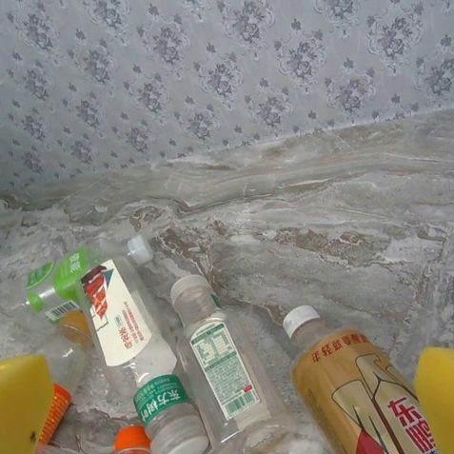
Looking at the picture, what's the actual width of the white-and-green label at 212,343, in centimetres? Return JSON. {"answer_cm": 2.9}
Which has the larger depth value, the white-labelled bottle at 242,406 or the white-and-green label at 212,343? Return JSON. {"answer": "white-and-green label"}
